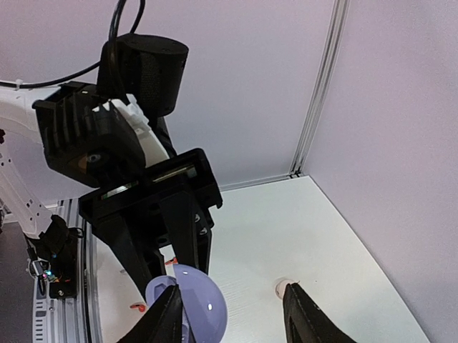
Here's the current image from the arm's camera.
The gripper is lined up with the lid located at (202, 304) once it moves 15 mm to the left and 20 mm down.
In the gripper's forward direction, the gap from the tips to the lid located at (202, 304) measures 9 mm.
